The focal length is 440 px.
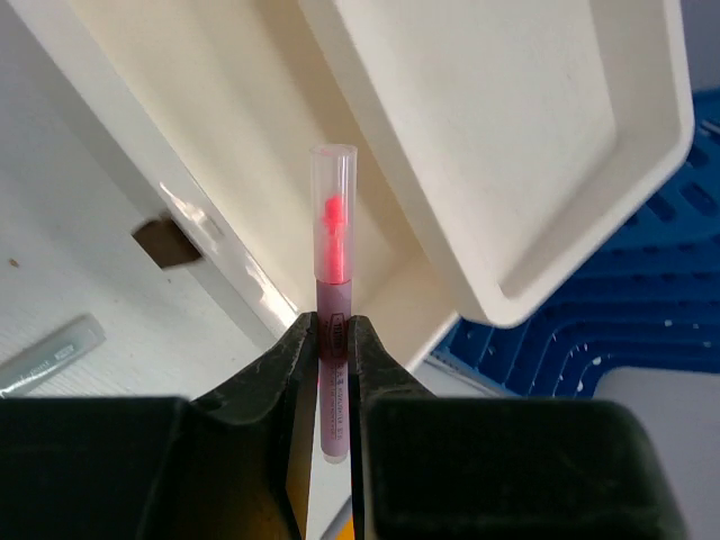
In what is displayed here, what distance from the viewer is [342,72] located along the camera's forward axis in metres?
0.177

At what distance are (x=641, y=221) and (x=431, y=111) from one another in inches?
8.57

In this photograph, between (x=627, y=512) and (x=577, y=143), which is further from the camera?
(x=577, y=143)

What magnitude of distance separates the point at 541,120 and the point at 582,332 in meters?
0.342

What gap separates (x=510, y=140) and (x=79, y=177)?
0.301 metres

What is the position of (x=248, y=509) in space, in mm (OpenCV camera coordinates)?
(-15, 33, 62)

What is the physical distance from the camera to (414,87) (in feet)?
0.625

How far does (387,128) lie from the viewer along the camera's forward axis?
18.0 cm

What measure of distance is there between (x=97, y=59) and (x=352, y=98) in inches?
3.65

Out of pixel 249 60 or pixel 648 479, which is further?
pixel 249 60

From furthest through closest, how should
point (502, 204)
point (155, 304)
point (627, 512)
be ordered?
point (155, 304) → point (502, 204) → point (627, 512)

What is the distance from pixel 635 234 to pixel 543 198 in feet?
0.392

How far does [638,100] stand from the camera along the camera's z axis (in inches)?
10.78

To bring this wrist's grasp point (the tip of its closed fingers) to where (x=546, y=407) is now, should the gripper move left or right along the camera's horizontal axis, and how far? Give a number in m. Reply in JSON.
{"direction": "right", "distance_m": 0.020}

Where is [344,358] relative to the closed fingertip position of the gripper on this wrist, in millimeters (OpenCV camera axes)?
(3, 12, 1)

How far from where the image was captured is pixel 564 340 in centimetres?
51.4

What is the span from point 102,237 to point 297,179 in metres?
0.186

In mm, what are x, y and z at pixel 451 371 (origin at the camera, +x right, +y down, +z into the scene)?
(119, 115, 522)

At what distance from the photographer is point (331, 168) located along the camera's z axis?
0.126 m

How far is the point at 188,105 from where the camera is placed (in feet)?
0.704

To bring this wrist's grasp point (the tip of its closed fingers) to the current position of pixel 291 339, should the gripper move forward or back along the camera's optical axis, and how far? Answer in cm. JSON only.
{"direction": "back", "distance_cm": 3.2}

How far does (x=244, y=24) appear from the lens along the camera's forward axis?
0.701 feet

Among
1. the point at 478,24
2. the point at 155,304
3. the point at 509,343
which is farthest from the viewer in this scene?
the point at 509,343

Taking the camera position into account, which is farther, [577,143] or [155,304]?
[155,304]

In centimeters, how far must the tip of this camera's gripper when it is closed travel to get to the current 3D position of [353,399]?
7.0

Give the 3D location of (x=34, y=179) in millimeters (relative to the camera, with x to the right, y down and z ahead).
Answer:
(-225, -67, 310)

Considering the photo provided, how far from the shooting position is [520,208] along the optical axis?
0.801ft
